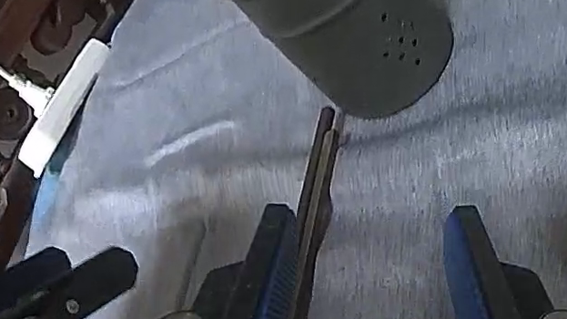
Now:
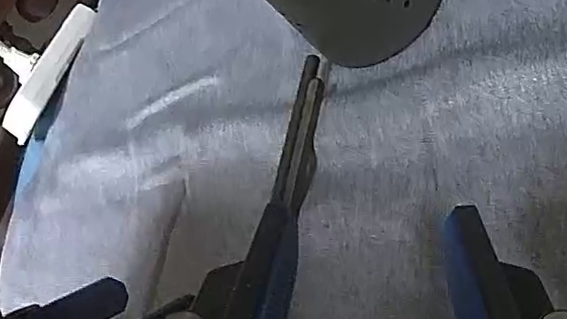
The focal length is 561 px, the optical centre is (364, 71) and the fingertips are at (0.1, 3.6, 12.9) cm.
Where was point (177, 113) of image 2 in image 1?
[195, 155]
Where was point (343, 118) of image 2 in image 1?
[357, 167]
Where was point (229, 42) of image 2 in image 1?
[245, 87]
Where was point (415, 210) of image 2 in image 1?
[425, 256]
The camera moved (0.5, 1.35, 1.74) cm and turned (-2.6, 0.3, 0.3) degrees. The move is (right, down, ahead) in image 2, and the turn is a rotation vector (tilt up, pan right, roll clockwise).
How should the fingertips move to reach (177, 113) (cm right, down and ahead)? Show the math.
In image 1: (195, 155)
Lens distortion: too large to triangulate
Estimated depth ≈ 34.5 cm
Right of the camera ≈ -12.0 cm
Down from the camera ≈ 2.7 cm
Offset = (right, down, depth) - fingertips = (-12.0, 2.7, 34.5) - (0.1, 3.6, 12.9) = (-12.1, -0.9, 21.6) cm
Between the fingers? no
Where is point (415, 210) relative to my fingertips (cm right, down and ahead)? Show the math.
In image 1: (425, 256)
Lens distortion: too large to triangulate
Estimated depth ≈ 20.6 cm
Right of the camera = (x - centre x) · depth / focal length = (415 - 364) · 20.6 / 561 = 1.9 cm
Down from the camera = (y - centre y) · depth / focal length = (210 - 71) · 20.6 / 561 = 5.1 cm
Offset = (right, down, depth) - fingertips = (1.9, 5.1, 20.6) - (0.1, 3.6, 12.9) = (1.8, 1.5, 7.7) cm
Between the fingers? no
